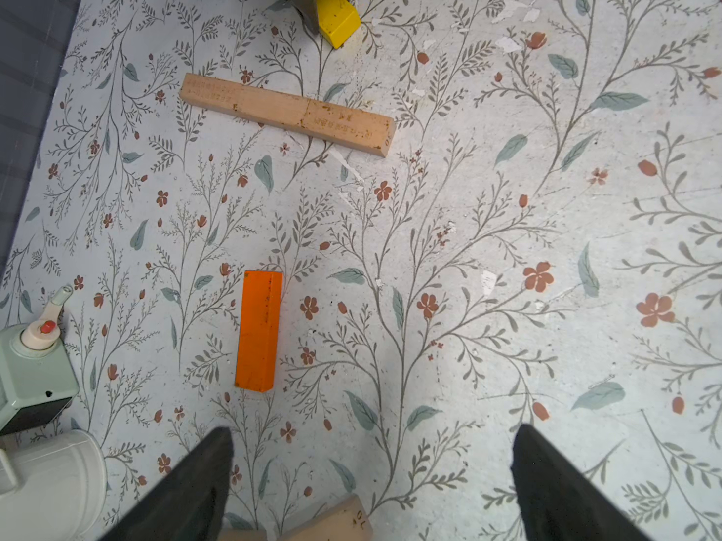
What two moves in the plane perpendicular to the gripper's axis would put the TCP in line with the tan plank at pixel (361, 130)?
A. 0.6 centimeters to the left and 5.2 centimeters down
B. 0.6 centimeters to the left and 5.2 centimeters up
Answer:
B
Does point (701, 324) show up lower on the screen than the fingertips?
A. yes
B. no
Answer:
B
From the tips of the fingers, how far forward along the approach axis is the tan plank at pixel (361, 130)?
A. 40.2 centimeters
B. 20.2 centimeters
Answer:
B
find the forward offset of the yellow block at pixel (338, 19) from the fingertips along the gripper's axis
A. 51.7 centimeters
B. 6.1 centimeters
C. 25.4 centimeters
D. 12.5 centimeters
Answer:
C
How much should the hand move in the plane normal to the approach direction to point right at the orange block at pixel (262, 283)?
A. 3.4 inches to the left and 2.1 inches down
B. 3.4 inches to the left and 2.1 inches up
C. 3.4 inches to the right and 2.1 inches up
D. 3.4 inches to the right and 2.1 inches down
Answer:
A
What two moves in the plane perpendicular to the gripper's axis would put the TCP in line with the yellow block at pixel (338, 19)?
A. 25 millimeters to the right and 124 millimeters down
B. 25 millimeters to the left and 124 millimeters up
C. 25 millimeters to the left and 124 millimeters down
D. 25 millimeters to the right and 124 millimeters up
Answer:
B
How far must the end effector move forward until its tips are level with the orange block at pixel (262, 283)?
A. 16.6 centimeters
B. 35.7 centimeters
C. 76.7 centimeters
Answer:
A
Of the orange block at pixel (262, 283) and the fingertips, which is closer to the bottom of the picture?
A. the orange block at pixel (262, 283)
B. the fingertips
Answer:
B
